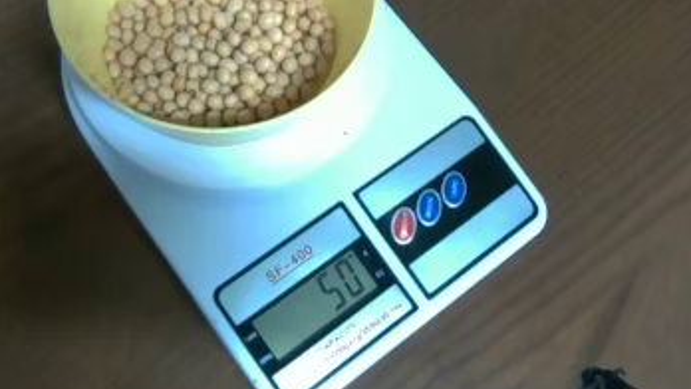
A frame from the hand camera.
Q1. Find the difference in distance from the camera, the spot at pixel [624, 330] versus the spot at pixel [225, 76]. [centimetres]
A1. 4.7

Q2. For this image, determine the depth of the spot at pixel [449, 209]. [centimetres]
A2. 28.8

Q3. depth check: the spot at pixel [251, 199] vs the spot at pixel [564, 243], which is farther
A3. spot at pixel [564, 243]

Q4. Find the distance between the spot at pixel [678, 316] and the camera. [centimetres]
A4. 30.7

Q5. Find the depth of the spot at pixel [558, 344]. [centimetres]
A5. 29.3

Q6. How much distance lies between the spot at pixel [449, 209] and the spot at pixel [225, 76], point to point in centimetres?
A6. 11.3

